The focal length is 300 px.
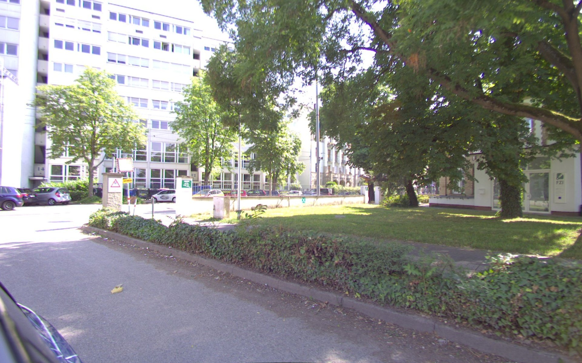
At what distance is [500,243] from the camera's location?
6600 mm

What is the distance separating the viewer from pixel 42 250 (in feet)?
22.7

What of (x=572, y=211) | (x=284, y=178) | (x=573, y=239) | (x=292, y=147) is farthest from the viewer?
(x=284, y=178)

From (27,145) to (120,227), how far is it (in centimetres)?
3665

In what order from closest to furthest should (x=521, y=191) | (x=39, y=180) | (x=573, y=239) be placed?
(x=573, y=239), (x=521, y=191), (x=39, y=180)

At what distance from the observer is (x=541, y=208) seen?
18709 mm

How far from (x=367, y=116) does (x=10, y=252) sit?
1354 cm

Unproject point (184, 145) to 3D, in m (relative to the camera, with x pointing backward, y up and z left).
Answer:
(-39.47, 4.49, 13.36)

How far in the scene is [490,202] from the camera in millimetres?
19666

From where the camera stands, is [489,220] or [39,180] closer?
[489,220]

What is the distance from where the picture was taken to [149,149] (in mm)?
42269

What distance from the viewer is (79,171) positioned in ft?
152

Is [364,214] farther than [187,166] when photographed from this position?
No

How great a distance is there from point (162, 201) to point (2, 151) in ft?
49.9

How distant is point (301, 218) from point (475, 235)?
6.62 meters

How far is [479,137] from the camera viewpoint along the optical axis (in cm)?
992

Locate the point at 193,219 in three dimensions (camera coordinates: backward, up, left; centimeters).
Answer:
(-1369, -172, 422)

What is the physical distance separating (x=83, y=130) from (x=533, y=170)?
38.3m

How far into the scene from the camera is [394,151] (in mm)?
11443

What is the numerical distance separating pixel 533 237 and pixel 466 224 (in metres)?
3.35

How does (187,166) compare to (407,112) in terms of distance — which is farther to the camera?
(187,166)

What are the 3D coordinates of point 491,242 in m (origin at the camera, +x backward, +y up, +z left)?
(-6.74, -1.35, -4.58)

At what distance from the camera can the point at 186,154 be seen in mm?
40896
